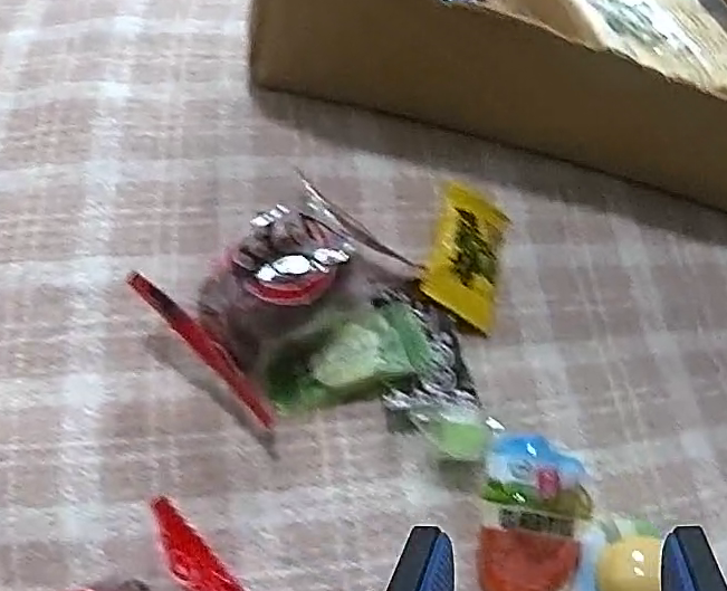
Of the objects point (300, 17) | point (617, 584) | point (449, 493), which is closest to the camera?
point (617, 584)

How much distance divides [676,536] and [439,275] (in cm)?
12.3

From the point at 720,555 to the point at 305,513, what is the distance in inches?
5.18

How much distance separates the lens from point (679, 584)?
91 millimetres

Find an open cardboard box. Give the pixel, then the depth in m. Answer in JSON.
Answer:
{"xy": [527, 107], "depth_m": 0.236}

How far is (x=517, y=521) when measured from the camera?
0.163m

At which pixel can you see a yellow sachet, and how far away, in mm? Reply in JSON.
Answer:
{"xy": [468, 258], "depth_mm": 219}

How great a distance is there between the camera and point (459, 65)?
224mm

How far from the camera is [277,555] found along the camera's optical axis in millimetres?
172

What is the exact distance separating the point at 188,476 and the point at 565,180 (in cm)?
17.4

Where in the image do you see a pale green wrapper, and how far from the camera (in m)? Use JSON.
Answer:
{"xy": [461, 440], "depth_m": 0.192}

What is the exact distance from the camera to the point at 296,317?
181mm

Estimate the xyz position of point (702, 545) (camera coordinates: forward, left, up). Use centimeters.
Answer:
(9.8, -5.5, -4.2)

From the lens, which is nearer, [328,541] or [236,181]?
[328,541]

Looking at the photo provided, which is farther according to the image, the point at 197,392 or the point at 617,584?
the point at 197,392

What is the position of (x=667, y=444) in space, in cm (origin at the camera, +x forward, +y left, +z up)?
(20.5, -9.8, -4.8)

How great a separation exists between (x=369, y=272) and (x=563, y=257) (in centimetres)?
7.1

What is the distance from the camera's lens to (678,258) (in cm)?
24.8

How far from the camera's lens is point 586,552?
0.178 metres

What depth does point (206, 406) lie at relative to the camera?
7.49 inches
